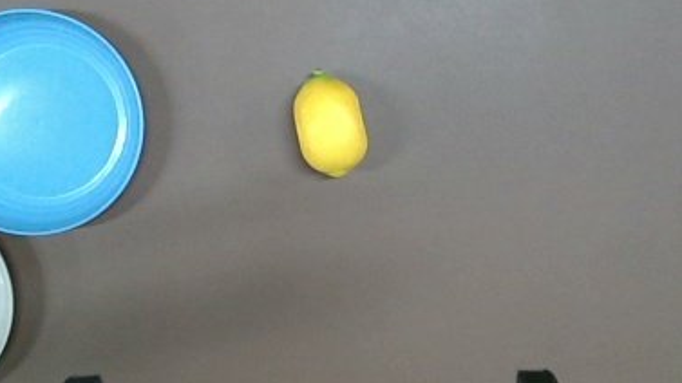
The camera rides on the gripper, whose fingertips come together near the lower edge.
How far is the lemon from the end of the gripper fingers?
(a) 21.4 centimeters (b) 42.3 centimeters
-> (b)
